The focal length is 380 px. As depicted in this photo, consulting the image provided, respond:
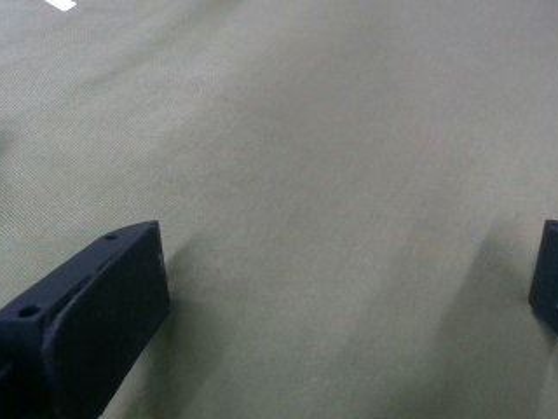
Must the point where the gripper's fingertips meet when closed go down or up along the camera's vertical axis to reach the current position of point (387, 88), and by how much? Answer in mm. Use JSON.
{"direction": "up", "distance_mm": 50}

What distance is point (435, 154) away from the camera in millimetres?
116

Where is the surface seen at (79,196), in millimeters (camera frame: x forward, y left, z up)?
(118, 59, 4)

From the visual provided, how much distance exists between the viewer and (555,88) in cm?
12.6

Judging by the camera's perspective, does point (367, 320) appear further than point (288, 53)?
No

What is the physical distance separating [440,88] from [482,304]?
76 millimetres

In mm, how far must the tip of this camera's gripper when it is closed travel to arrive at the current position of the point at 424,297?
29

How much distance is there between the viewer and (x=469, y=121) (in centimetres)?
12.1

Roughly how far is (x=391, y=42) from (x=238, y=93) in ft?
0.203

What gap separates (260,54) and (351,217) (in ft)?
0.239

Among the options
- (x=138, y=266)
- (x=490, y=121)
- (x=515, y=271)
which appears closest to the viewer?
(x=138, y=266)

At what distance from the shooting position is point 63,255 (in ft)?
0.358

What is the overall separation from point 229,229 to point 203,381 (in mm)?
40

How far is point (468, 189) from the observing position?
110mm

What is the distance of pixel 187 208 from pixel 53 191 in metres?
0.042

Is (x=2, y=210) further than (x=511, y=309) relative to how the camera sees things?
Yes

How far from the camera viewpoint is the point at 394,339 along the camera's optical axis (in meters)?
0.093

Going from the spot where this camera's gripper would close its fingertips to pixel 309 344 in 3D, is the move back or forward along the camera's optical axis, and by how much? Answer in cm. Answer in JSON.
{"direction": "back", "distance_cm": 1.9}

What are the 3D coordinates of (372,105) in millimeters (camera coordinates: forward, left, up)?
(127, -32, 35)

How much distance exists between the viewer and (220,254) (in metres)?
0.106

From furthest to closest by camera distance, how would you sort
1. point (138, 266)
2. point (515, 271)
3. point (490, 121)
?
point (490, 121) > point (515, 271) > point (138, 266)

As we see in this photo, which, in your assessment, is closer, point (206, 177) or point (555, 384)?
point (555, 384)

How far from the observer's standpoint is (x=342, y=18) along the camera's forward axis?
0.485 feet

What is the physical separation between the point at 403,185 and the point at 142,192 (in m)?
0.079

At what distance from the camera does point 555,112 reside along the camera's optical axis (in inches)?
4.76

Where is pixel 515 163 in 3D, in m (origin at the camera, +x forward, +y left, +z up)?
(0.113, -0.075, 0.015)

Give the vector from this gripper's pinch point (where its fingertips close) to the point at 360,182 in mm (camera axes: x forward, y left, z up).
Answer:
(1, -6, 16)
